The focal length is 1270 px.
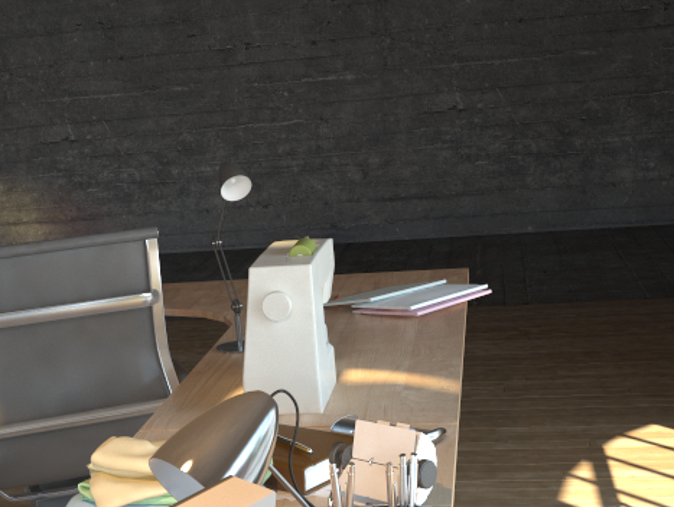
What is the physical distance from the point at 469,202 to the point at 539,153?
61 centimetres

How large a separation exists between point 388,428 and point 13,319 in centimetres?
122

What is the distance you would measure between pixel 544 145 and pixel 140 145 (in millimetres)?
3034

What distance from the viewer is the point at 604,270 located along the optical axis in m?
7.83

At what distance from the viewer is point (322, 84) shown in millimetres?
9541

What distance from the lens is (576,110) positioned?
938 cm

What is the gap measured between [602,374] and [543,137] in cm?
445

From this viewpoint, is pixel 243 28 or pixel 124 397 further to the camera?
pixel 243 28

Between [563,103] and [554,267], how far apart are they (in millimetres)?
1795

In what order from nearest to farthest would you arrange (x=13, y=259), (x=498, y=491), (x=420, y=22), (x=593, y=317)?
(x=13, y=259), (x=498, y=491), (x=593, y=317), (x=420, y=22)

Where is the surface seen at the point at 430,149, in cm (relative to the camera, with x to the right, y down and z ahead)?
(69, -77, 954)

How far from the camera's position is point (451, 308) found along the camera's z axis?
120 inches

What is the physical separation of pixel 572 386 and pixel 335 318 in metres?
2.26

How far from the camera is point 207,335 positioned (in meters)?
6.41

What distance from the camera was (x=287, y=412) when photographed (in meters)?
2.24

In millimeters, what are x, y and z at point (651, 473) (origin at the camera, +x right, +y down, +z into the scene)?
(947, 663, 4045)

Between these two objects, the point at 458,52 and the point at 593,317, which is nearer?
the point at 593,317

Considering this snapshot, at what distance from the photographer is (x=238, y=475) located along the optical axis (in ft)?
2.54

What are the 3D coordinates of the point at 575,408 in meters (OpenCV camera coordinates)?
(0.85, 0.56, 4.78)

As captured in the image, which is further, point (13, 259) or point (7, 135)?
point (7, 135)

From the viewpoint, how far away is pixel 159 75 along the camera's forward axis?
9669 mm

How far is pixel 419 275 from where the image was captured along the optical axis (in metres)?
3.51

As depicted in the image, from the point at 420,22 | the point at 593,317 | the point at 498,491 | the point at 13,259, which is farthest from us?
the point at 420,22
